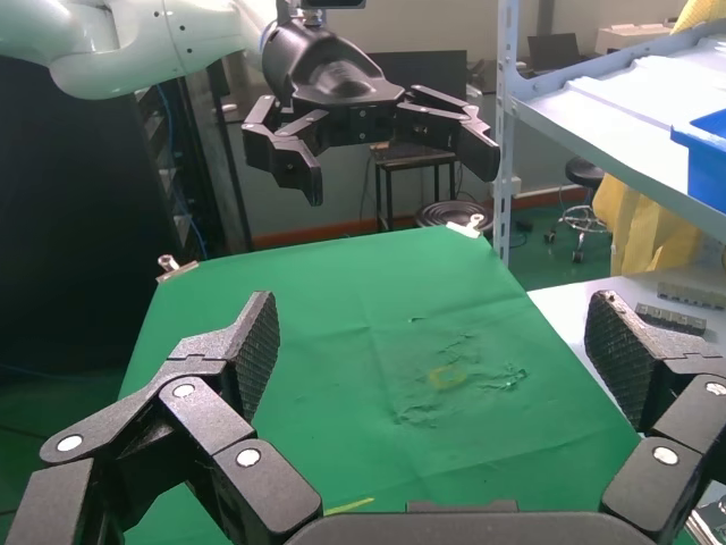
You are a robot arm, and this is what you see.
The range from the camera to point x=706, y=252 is 86.4 cm.
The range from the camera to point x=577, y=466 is 47.3 cm.
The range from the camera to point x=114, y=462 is 9.4 cm.
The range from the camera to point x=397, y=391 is 59.2 cm.
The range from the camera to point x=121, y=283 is 176.2 cm.
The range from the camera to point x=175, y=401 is 10.2 cm.
